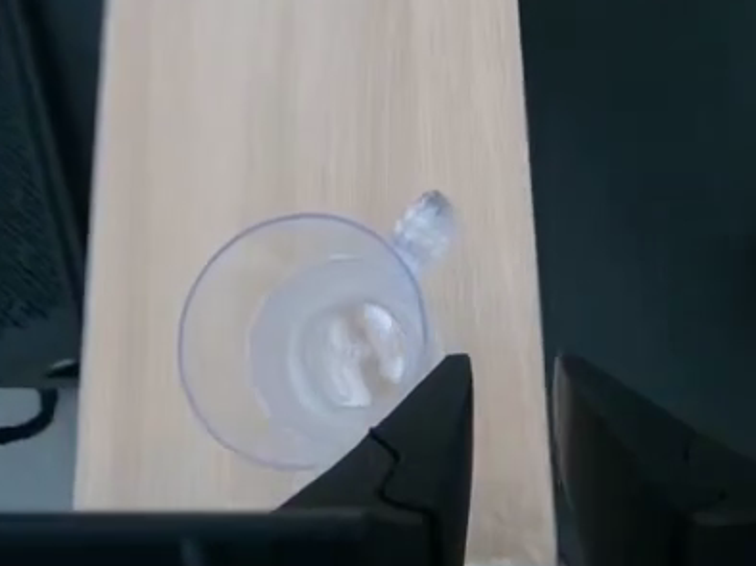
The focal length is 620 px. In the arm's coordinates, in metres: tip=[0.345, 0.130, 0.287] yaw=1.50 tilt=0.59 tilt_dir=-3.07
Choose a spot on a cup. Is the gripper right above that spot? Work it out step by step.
Cup: at (309, 352)
Spot straight below the gripper: (517, 412)
Gap right in the picture ≈ -0.086 m
Gap up in the picture ≈ 0.024 m
Picture right, in the arm's axes = (cos(yaw), sin(yaw)) = (cos(1.50), sin(1.50)) = (0.071, 0.997)
Picture up, in the arm's axes = (-sin(yaw), cos(yaw)) = (-0.997, 0.071)
Move = gap right × picture right + gap up × picture up = -0.086 × (0.071, 0.997) + 0.024 × (-0.997, 0.071) = (-0.030, -0.084) m
New position = tip + move = (0.345, 0.130) + (-0.030, -0.084) = (0.315, 0.046) m
Length of the move = √((-0.030)² + (-0.084)²) = 0.089 m
Lined up (within 0.02 m)? 0.089 ≥ 0.02, so no
